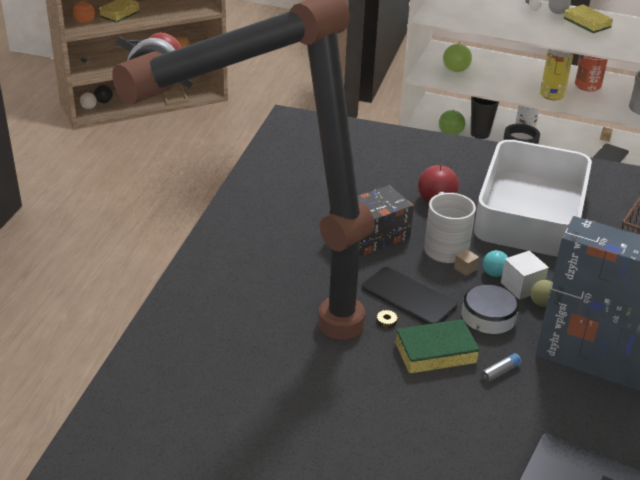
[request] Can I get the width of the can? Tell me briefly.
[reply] Something like 0.08 m.
